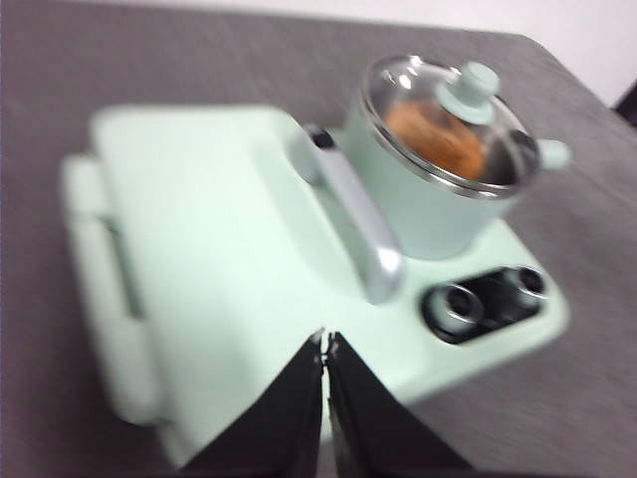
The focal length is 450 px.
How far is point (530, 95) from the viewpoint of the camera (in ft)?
2.60

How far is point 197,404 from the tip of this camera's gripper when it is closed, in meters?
0.14

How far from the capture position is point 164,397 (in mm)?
236

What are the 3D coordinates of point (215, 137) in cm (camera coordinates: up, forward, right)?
(8.0, 35.7, -8.7)

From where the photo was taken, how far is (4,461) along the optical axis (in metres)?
0.26

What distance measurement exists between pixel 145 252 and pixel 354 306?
136mm

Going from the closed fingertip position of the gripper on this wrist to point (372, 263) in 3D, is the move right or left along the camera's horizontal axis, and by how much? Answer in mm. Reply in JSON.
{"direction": "right", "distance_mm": 29}

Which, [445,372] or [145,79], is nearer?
[445,372]

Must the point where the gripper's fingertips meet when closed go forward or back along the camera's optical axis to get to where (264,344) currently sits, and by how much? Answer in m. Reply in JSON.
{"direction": "forward", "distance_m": 0.139}

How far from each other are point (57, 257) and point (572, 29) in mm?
1147

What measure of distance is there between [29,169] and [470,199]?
1.201 feet

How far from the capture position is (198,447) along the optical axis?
22.5cm

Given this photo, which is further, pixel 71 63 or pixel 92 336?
pixel 71 63

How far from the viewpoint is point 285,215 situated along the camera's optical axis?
12.97 inches

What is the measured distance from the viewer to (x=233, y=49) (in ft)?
1.96

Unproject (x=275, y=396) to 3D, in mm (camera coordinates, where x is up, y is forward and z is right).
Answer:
(-30, 87, -10)

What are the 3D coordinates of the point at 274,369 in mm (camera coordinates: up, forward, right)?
(-74, 255, -29)

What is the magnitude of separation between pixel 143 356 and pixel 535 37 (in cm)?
107.1

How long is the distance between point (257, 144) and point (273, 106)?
201 mm

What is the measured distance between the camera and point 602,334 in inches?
19.05

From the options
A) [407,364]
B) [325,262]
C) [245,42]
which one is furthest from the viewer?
[245,42]

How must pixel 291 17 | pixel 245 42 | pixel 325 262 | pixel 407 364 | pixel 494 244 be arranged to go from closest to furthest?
1. pixel 407 364
2. pixel 325 262
3. pixel 494 244
4. pixel 245 42
5. pixel 291 17

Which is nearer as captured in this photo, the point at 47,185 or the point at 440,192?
the point at 440,192

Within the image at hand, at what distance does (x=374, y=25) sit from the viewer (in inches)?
30.31

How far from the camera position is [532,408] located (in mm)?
397

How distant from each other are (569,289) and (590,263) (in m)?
0.07

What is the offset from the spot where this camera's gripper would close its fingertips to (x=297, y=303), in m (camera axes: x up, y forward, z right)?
(-0.011, 0.163, -0.019)
